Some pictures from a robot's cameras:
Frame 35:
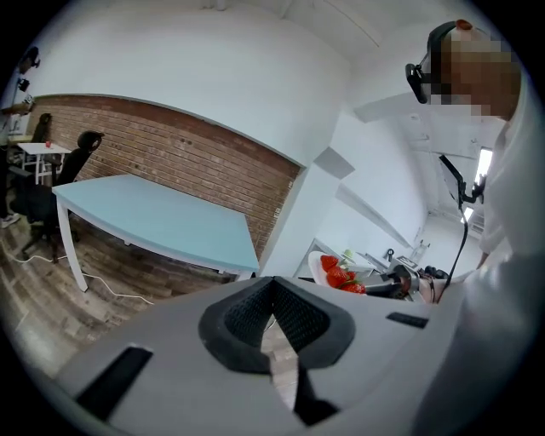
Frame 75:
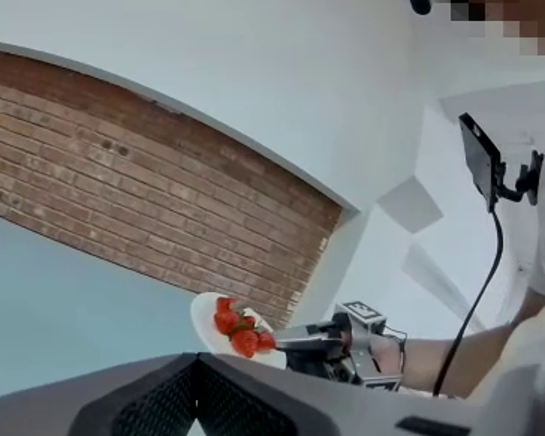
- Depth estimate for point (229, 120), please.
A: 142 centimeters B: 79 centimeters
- B: 79 centimeters
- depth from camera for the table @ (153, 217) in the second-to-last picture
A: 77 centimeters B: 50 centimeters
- B: 50 centimeters
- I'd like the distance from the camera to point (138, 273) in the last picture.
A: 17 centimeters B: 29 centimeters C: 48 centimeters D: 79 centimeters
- D: 79 centimeters
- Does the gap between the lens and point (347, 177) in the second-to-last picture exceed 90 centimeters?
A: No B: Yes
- B: Yes
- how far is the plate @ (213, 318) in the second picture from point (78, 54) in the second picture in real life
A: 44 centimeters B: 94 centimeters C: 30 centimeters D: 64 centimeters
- B: 94 centimeters
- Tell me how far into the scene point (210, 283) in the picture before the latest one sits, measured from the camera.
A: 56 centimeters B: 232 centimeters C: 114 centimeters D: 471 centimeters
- C: 114 centimeters
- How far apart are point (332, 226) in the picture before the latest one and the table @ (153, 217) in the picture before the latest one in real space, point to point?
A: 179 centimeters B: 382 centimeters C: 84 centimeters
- A: 179 centimeters
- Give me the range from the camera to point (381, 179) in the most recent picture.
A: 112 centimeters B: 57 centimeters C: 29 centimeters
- A: 112 centimeters
